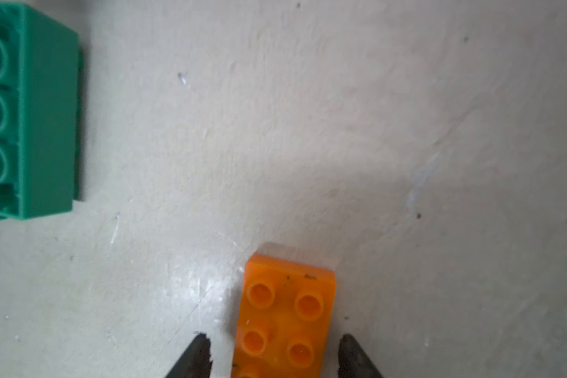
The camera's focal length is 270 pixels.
1. Suppose the picture is mirrored left-to-right. Is the orange brick @ (x=288, y=291) then to the left or right of the green brick @ (x=10, y=52)?
Left.
2. To start with the leftmost of the two items in the image, which should the arm pick up, the orange brick @ (x=288, y=291) or the green brick @ (x=10, y=52)?
The green brick.
